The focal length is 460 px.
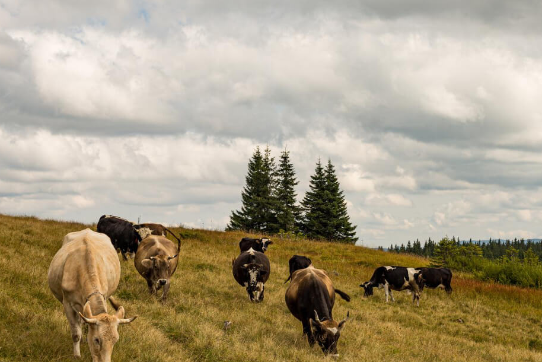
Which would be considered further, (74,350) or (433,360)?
(433,360)

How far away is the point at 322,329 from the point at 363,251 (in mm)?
30604

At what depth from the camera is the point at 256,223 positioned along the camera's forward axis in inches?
2119

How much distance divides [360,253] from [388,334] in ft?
80.4

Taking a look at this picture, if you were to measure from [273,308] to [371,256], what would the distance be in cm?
2402

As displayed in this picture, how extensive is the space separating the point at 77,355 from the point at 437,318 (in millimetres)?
15348

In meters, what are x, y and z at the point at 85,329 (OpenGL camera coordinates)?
(-3.91, -3.18, -10.05)

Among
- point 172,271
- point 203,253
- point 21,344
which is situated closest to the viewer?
point 21,344

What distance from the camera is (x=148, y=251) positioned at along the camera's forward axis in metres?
14.8

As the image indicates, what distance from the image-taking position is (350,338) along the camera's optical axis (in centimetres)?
1296

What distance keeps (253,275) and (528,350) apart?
34.0 ft

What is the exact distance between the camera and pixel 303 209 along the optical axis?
54731 mm

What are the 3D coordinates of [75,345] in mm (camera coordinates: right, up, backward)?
(-3401, -2900, -8273)

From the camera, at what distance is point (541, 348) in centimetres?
1713

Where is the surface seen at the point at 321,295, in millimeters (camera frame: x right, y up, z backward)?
(1392, -3130, -12250)

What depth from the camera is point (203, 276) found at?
18.5 meters

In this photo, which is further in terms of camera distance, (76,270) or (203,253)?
(203,253)

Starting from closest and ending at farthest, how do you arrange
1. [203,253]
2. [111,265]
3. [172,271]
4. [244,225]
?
[111,265] → [172,271] → [203,253] → [244,225]

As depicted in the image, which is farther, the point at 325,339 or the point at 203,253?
the point at 203,253

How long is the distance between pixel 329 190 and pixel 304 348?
43.7 m

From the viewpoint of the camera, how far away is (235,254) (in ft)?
87.9

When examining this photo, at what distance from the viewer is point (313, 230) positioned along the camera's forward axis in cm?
5357

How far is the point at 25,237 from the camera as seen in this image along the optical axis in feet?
65.1
